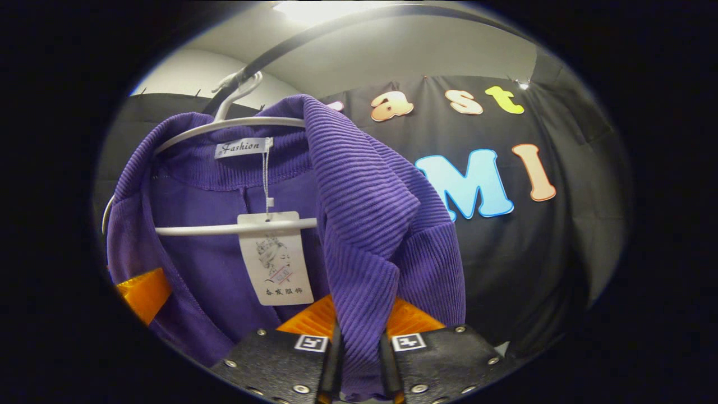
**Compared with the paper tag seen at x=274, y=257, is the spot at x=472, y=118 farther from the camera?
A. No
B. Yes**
B

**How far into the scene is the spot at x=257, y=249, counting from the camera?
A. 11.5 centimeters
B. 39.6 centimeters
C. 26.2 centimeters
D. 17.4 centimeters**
A

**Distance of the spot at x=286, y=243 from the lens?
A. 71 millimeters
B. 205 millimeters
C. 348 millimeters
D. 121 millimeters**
D

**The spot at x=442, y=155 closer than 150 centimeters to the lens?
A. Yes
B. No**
A

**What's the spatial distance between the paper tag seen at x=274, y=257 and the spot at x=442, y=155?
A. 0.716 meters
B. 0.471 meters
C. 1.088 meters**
A

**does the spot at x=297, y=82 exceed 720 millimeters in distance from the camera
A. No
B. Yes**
B

